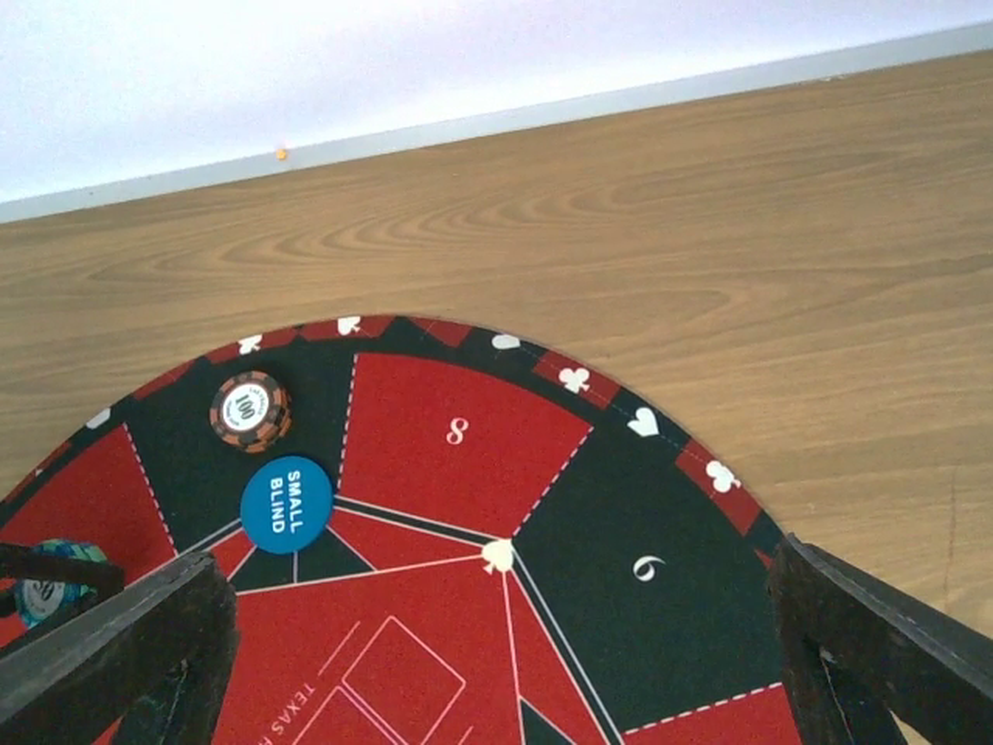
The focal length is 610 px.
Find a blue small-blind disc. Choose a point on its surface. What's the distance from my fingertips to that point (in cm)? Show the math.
Where the fingertips would meet: pixel (502, 583), depth ≈ 9.6 cm
Blue small-blind disc: pixel (287, 497), depth ≈ 30.5 cm
Ahead = object depth − fingertip depth = 30.5 − 9.6 = 20.9 cm
Right of the fingertips ≈ -10.7 cm
Down from the fingertips ≈ 2.9 cm
Straight-line distance = √(ahead² + right² + down²) = √(20.9² + (-10.7)² + 2.9²) = 23.7 cm
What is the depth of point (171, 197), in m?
0.41
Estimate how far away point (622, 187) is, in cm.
35.2
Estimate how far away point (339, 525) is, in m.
0.30
